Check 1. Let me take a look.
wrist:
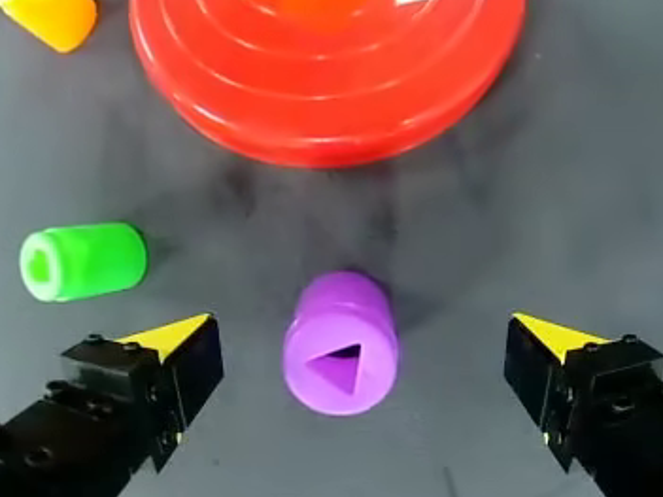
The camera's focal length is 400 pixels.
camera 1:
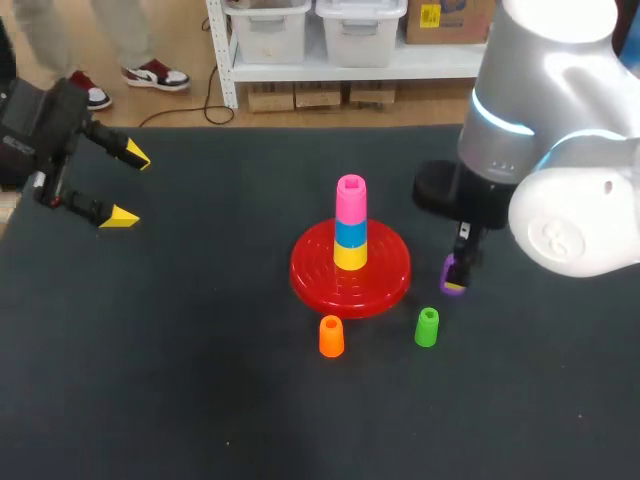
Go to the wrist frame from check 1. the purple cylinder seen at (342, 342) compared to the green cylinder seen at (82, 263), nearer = purple cylinder
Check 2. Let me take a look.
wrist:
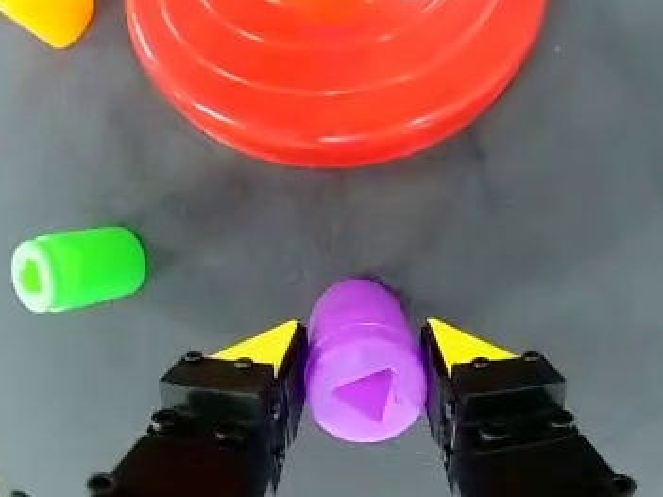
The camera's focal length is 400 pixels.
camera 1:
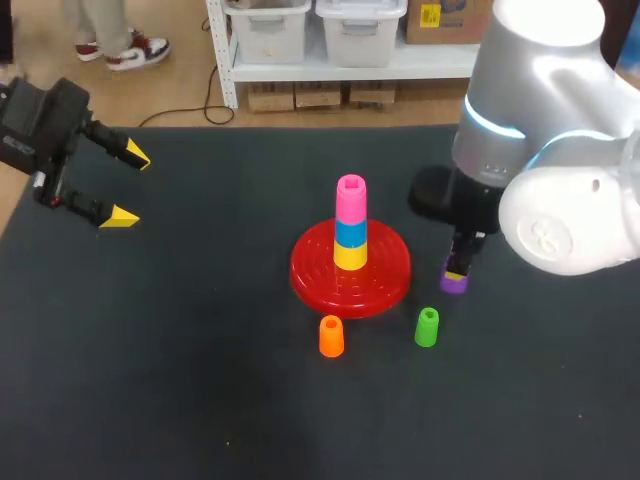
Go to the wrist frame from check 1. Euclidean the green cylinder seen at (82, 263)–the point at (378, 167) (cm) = 11.4
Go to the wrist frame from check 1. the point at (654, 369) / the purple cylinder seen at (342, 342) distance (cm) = 7.3
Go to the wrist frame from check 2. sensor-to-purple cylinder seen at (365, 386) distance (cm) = 9.0
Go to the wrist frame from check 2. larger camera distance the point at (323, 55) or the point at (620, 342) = point at (620, 342)
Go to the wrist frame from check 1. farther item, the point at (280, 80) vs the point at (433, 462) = point at (433, 462)
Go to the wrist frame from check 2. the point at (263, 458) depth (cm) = 7.2
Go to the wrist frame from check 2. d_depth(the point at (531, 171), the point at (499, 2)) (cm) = 2.5
